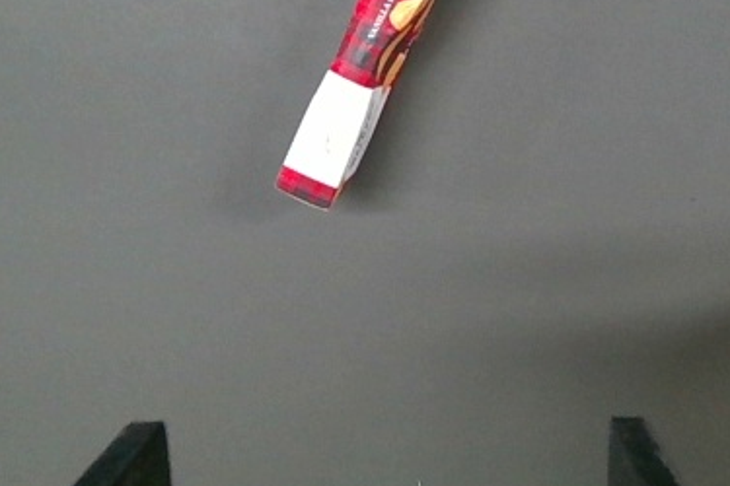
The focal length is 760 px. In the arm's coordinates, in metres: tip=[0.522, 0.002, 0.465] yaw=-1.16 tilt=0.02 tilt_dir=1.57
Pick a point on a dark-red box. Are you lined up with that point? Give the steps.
Dark-red box: pixel (370, 55)
Going straight down, the gripper lands at: (433, 159)
Error right in the image: about -0.038 m
Error up in the image: about 0.083 m
Image right, in the arm's axes = (cos(yaw), sin(yaw)) = (cos(-1.16), sin(-1.16)) = (0.399, -0.917)
Image up, in the arm's axes = (-sin(yaw), cos(yaw)) = (0.917, 0.399)
Move = error right * image right + error up * image up = -0.038 * (0.399, -0.917) + 0.083 * (0.917, 0.399) = (0.061, 0.068) m
Target = tip + move = (0.522, 0.002) + (0.061, 0.068) = (0.583, 0.070) m
Distance to move = sqrt(0.061^2 + 0.068^2) = 0.091 m
Lined up (within 0.02 m)? 0.091 >= 0.02, so no
